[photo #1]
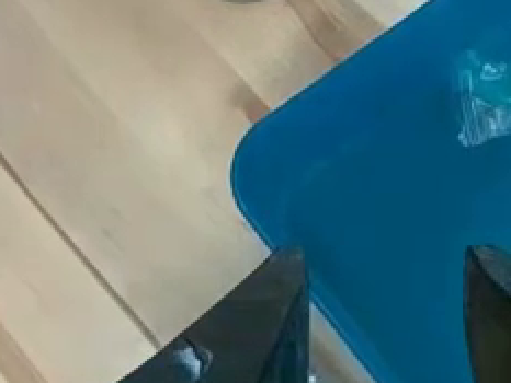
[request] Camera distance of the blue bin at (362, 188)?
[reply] It's about 0.259 m away.
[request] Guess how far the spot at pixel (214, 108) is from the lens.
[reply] Approximately 0.272 m.
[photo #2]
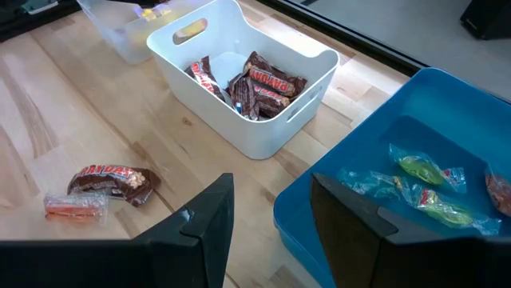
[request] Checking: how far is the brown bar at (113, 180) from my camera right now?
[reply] Close to 0.263 m.
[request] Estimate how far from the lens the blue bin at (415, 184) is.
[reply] 0.273 m or so.
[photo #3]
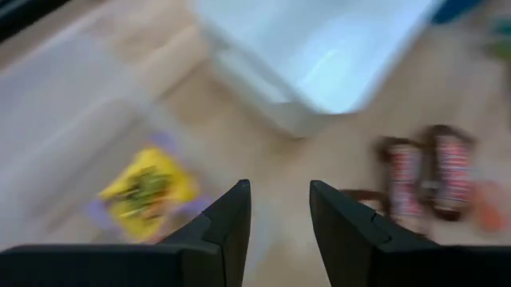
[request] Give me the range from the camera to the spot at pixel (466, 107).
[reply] I'd say 0.283 m.
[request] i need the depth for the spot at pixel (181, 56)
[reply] Estimated at 0.251 m.
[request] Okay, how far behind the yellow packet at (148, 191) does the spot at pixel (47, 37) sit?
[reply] Roughly 0.053 m.
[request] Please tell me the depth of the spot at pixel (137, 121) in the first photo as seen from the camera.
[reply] Looks like 0.273 m.
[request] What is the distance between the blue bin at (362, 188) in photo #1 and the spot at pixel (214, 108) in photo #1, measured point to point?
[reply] My estimate is 0.064 m.
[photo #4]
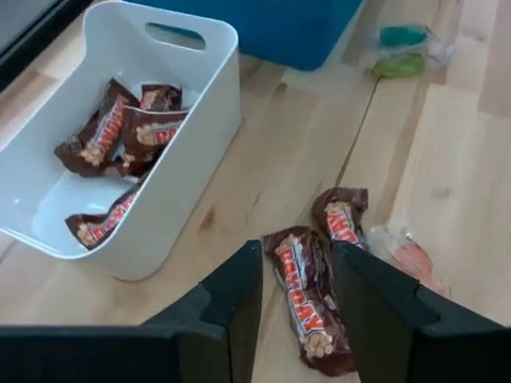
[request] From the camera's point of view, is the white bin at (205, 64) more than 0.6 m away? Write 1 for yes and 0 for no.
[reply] 0
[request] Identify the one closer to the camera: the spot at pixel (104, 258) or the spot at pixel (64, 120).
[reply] The spot at pixel (104, 258) is in front.
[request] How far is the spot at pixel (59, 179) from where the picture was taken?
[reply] Its depth is about 0.299 m.
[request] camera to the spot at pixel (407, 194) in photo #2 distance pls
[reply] About 0.263 m from the camera.
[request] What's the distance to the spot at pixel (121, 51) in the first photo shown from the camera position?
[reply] That's 0.279 m.
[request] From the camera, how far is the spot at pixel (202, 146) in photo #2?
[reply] Estimated at 0.312 m.
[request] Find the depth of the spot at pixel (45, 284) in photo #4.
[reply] Somewhere near 0.260 m.
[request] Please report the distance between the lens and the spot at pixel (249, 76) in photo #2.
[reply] Approximately 0.346 m.
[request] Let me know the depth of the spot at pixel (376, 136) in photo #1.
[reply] Depth: 0.262 m.
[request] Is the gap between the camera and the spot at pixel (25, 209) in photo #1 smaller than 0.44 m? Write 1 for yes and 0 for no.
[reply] 1
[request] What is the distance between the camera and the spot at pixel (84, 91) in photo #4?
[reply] I'd estimate 0.297 m.
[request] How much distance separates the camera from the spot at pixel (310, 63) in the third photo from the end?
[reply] Around 0.314 m.
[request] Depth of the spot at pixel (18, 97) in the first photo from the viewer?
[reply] Looks like 0.277 m.
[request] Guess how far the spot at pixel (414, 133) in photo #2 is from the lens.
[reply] Somewhere near 0.314 m.
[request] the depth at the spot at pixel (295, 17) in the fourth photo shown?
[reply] The depth is 0.284 m.
